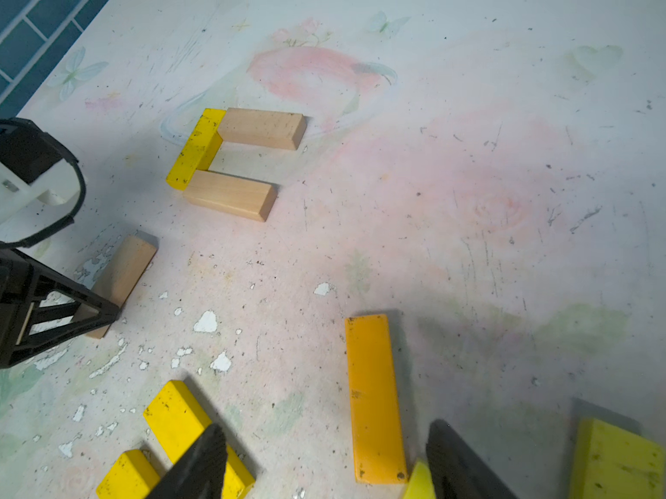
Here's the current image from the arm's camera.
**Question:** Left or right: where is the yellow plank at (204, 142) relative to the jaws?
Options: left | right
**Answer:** left

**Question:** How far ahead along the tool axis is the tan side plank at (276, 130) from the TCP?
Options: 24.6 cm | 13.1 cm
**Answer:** 24.6 cm

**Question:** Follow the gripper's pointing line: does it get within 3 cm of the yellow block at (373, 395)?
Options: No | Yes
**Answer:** No

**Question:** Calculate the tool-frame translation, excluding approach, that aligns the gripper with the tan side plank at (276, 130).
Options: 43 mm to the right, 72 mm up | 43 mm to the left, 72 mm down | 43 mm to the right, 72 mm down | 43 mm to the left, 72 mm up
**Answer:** 43 mm to the left, 72 mm up

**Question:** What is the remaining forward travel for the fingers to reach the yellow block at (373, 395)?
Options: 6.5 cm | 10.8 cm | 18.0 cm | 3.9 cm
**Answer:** 6.5 cm

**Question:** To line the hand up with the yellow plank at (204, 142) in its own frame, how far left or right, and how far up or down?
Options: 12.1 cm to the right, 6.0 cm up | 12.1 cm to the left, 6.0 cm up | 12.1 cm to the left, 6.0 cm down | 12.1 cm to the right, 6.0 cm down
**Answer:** 12.1 cm to the left, 6.0 cm up

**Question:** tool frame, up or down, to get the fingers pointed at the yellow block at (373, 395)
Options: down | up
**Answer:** down

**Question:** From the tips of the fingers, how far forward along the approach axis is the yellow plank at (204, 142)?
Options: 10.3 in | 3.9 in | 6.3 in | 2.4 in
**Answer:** 10.3 in

